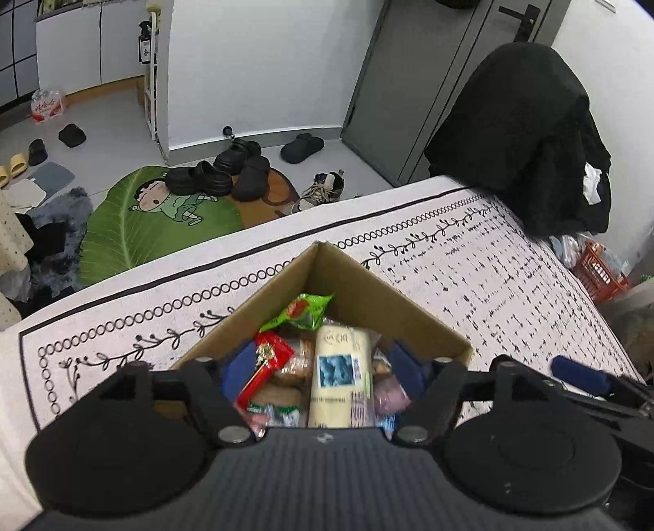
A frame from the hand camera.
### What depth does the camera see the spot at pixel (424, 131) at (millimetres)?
Depth: 1107 millimetres.

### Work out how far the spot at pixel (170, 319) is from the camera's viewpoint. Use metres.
About 0.251 metres from the camera.

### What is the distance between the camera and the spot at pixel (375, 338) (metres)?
Roughly 0.243 metres from the viewpoint.

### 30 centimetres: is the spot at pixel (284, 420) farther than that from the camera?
No

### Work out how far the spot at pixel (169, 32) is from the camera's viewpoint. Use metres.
Maybe 0.666 metres.

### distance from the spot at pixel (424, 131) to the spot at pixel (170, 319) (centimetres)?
Roughly 117.2 centimetres in a straight line.

